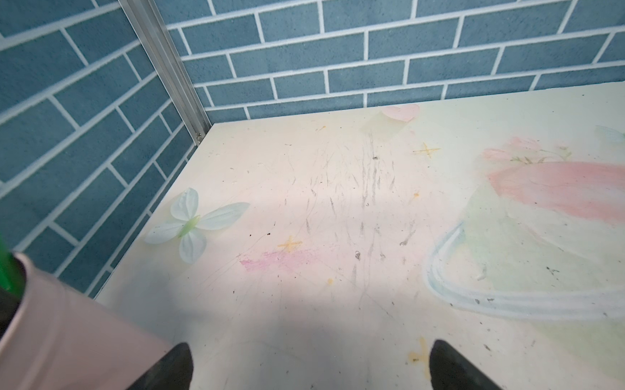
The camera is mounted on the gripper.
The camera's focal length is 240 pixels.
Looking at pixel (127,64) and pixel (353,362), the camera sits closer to pixel (353,362).
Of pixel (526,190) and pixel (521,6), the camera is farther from pixel (521,6).
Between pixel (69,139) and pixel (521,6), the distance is 56cm.
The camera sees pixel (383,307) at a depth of 18cm.
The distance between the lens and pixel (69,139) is 27cm.
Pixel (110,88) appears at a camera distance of 32cm.
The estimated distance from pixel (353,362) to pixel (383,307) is 4cm.
